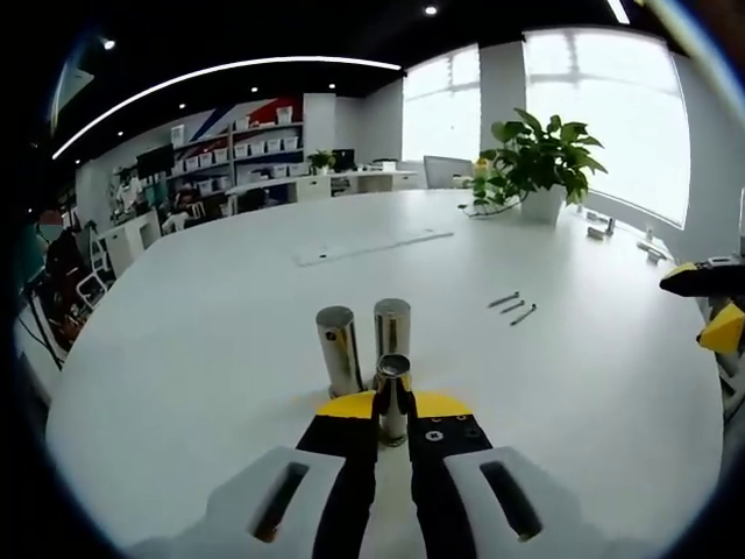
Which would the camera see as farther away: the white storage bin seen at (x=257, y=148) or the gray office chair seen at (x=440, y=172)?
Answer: the white storage bin
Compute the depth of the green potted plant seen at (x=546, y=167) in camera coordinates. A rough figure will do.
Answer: 0.53 m
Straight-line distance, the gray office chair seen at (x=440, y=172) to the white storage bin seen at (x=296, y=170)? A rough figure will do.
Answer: 4.01 m
